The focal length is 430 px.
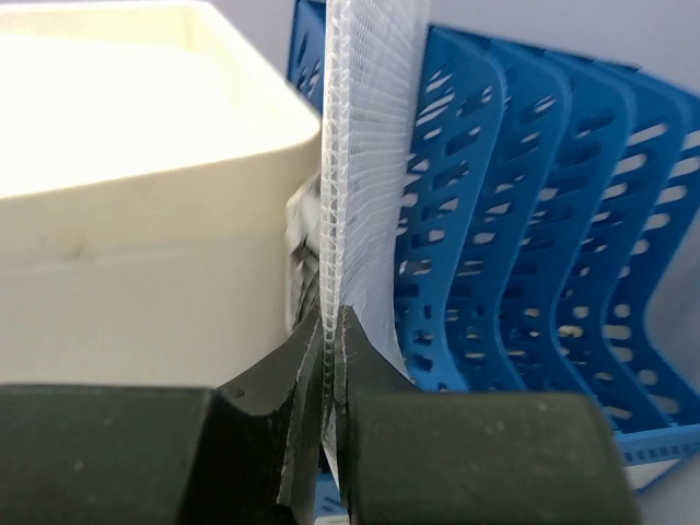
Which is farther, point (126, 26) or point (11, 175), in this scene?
point (126, 26)

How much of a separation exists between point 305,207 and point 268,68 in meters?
0.107

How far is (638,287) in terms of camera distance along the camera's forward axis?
14.75 inches

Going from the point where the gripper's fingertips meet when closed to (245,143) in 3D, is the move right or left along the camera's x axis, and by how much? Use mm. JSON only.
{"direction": "left", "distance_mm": 35}

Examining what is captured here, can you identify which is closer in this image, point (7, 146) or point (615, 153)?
point (7, 146)

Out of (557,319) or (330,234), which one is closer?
(330,234)

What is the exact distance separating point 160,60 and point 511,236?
0.975 ft

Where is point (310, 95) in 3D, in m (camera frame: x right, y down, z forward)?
(-0.026, -0.112, 0.277)

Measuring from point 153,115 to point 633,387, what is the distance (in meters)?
0.393

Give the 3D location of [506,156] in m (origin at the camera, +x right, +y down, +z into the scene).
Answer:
(0.118, -0.085, 0.322)

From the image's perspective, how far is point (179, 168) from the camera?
0.158 meters

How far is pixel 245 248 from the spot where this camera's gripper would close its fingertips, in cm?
6.6

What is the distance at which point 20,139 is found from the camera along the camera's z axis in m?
0.203

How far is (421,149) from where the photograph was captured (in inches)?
13.09

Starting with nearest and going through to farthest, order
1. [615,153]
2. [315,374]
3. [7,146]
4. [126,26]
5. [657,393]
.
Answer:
[315,374], [7,146], [615,153], [126,26], [657,393]

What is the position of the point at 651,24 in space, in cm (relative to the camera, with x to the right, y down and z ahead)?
(27.4, -22.2, 38.6)

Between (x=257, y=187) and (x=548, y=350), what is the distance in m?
0.281

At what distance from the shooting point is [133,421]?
0.032 meters

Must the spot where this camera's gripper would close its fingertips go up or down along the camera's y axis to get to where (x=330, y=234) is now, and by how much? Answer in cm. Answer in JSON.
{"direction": "up", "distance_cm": 2.6}

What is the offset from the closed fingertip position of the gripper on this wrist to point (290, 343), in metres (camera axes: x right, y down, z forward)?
(-0.008, 0.002, -0.044)

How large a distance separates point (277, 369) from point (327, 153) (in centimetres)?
5.8

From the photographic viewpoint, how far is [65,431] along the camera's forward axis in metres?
0.032

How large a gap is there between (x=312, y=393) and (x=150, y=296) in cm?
11.7

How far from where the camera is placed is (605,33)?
1.309ft

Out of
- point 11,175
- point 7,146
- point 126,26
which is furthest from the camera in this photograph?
point 126,26

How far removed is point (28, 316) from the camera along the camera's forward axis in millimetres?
168

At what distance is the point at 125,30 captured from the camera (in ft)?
1.087
